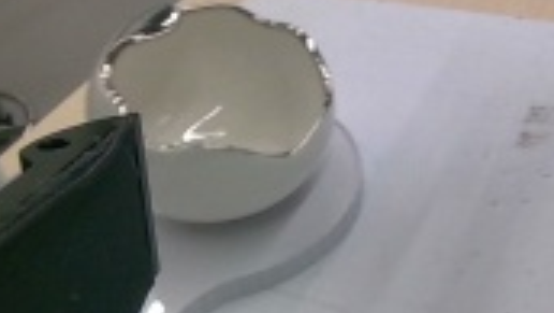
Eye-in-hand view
For this image, is pixel [72, 62] less than 100 centimeters away from the camera? (Y/N)
N.
How far off is the white bowl located at [217, 111] from whoever took this picture? No need to be exact. Use a full sentence.
From the look of it, the white bowl located at [217, 111] is 45 centimeters from the camera.
Which of these two is further from the camera: pixel [37, 295], pixel [233, 240]? Use a full sentence.
Ranking pixel [37, 295] and pixel [233, 240] by depth, the farther comes out as pixel [233, 240].
Check whether the distance from the camera to pixel [388, 104] exceeds 90 centimeters. (Y/N)
N.
Looking at this photo, what's the depth of pixel [27, 233]? No need to be exact. Use a full sentence.
From the look of it, pixel [27, 233] is 7 centimeters from the camera.
Is the distance from the camera to pixel [343, 195] smaller than the distance from the camera to pixel [17, 266]? (Y/N)
N.
